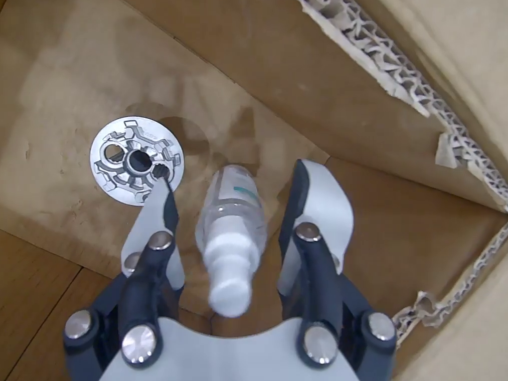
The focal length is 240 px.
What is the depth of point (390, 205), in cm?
15.4
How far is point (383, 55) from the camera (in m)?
0.068
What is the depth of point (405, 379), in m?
0.105
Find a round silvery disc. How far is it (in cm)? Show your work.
Position in the image: (133, 152)
Endpoints: (94, 178), (177, 140)
Span in pixels = √((177 - 94)² + (178 - 140)²) = 91 px
True span ≈ 7.5 cm
Depth = focal length × true span / span in pixels = 240 × 7.5 / 91 = 19.8 cm
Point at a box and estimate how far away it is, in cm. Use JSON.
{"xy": [356, 40], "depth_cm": 6.7}
